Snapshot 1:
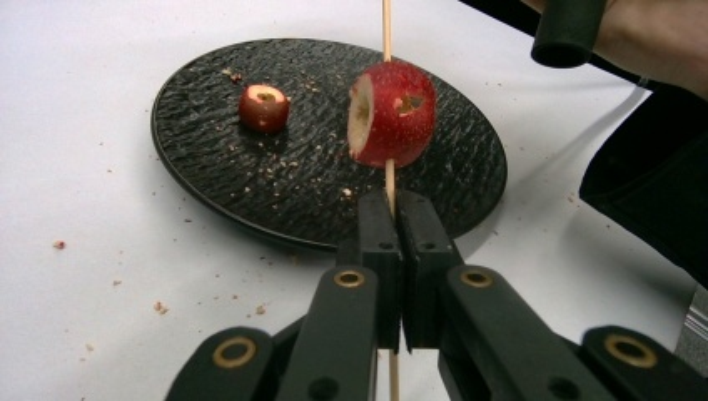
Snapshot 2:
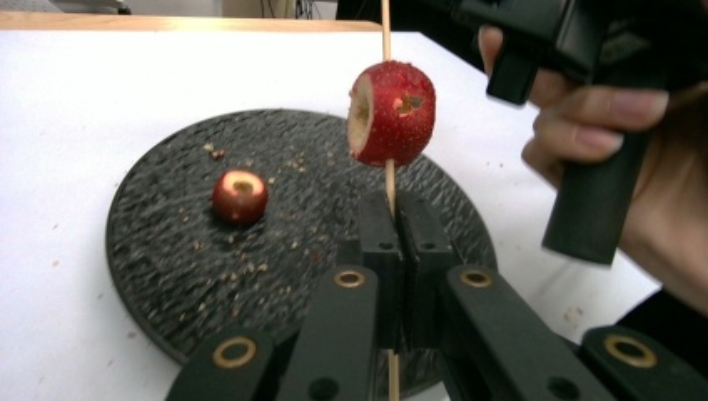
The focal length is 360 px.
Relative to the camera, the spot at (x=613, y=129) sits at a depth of 0.132 m.
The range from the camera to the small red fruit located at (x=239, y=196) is 0.190 m.
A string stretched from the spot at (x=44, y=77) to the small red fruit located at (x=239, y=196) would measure 0.204 m.
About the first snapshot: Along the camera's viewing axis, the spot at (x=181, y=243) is 0.164 m out.
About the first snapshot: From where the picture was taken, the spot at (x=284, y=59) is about 0.270 m away.
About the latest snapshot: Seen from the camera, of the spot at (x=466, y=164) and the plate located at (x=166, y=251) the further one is the spot at (x=466, y=164).
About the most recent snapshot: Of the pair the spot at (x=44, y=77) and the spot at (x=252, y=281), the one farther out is the spot at (x=44, y=77).
